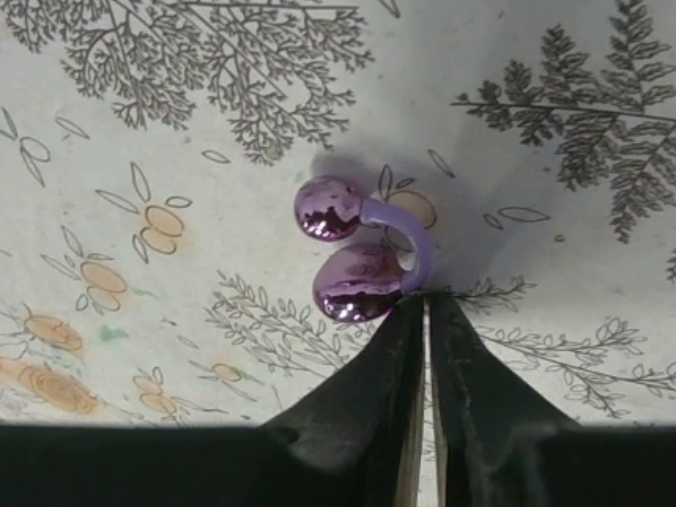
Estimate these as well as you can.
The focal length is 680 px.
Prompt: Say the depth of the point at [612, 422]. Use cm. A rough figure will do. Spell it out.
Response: sixteen centimetres

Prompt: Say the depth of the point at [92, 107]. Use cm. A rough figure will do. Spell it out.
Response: fourteen centimetres

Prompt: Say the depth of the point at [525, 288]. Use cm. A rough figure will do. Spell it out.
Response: fourteen centimetres

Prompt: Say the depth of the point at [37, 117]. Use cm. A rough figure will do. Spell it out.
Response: fifteen centimetres

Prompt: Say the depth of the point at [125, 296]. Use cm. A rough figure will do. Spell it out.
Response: nineteen centimetres

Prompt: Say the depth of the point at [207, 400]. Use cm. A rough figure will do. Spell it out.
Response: twenty-two centimetres

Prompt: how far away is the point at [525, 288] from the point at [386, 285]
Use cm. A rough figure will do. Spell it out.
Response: three centimetres

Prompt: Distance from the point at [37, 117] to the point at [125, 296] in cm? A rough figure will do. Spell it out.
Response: six centimetres

